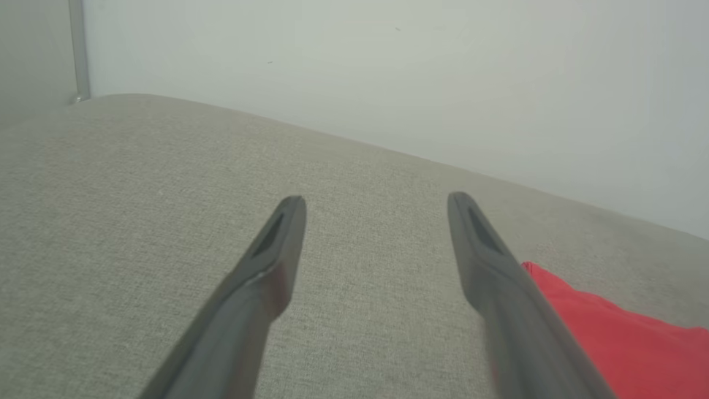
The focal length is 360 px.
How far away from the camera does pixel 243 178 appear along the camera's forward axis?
36.4 centimetres

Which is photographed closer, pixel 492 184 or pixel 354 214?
pixel 354 214

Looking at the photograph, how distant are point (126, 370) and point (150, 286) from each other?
0.181 feet

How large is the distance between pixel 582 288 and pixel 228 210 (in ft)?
1.111

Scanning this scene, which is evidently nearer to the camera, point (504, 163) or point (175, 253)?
point (175, 253)

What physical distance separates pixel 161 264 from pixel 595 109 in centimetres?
74.9

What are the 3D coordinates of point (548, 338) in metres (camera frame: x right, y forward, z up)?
(0.034, 0.061, -0.025)

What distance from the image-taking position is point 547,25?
0.580 m

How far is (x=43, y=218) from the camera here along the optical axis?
0.272 m

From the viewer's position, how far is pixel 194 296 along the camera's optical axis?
242 mm

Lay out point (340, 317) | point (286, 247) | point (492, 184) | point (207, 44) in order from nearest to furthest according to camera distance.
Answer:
point (286, 247)
point (340, 317)
point (492, 184)
point (207, 44)

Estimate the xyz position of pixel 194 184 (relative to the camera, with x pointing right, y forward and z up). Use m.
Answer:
(-0.144, 0.338, 0.014)

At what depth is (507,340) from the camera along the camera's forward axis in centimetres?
6.6

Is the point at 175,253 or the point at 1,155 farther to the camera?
the point at 1,155

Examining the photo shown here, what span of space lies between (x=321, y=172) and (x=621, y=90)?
616 millimetres

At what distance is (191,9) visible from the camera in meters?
0.635

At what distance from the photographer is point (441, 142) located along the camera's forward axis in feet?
2.305

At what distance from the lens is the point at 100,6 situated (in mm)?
652

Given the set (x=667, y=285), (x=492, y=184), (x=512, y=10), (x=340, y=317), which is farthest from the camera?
(x=512, y=10)

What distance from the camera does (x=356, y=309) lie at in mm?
260

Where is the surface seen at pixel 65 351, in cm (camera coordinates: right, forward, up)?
(-15.2, 20.3, -8.0)

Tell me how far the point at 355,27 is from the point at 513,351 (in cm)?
64.8

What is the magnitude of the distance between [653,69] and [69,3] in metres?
1.059
